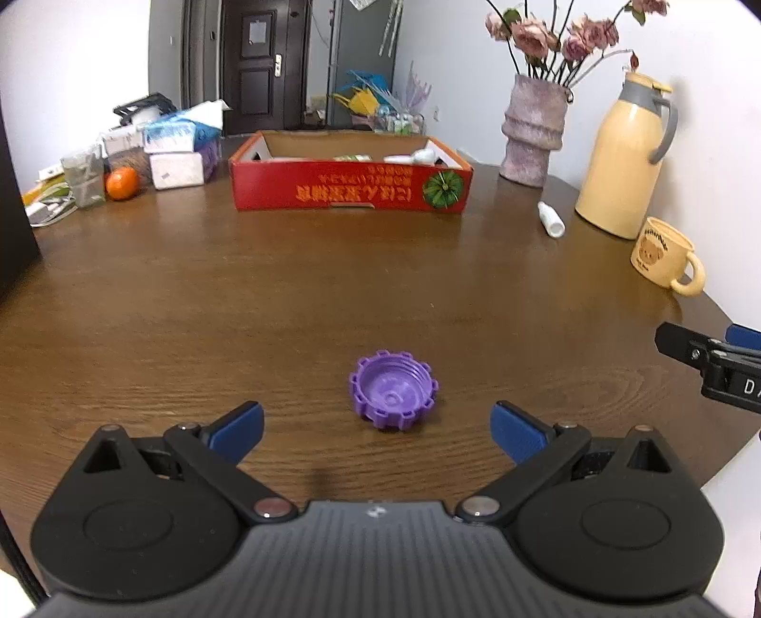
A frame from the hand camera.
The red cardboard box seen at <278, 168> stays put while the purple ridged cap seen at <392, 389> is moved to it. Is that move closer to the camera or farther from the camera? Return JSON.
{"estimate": "farther"}
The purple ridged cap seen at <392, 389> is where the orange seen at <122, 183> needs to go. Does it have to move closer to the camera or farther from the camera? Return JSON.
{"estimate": "closer"}
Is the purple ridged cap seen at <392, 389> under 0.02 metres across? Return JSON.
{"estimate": false}
